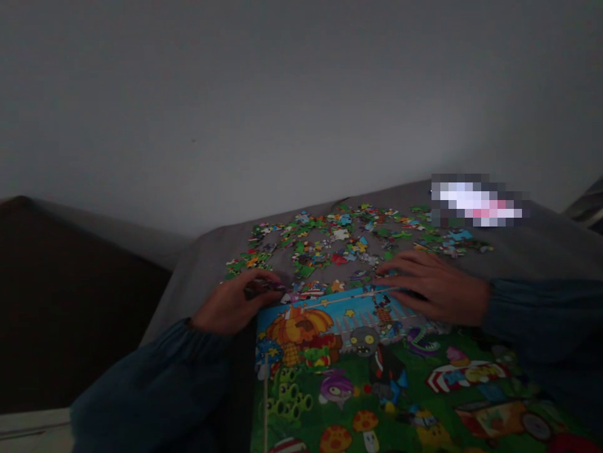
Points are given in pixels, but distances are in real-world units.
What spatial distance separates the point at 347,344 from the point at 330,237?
224 millimetres

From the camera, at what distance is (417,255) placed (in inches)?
9.61

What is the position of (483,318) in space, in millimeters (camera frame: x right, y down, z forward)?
(179, 121, 176)

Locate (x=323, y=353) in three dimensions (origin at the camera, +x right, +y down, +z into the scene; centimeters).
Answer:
(2.7, 20.0, 23.5)

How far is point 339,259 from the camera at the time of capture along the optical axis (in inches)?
13.51

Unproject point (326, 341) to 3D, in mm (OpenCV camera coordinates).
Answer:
(31, 189, 244)

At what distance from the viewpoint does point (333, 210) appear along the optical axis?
0.454m

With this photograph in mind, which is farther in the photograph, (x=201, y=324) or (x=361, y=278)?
(x=361, y=278)

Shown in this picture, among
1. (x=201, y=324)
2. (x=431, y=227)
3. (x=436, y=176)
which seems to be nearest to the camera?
(x=201, y=324)

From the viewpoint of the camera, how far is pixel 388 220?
38.6cm

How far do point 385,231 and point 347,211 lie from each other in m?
0.112

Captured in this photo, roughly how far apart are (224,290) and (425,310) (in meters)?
0.244

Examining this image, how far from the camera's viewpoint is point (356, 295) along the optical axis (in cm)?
28.2

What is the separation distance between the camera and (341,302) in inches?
11.08

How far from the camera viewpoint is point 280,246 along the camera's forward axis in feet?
1.332

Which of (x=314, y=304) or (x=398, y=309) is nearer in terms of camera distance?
(x=398, y=309)

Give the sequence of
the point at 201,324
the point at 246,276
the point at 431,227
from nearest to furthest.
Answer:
1. the point at 201,324
2. the point at 246,276
3. the point at 431,227

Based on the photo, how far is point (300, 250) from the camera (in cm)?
38.2

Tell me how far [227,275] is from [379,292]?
0.269m

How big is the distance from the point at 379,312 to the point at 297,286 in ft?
0.433

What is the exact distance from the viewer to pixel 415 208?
39.0 centimetres

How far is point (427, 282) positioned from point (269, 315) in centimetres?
22.2

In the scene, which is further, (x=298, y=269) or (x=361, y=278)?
(x=298, y=269)
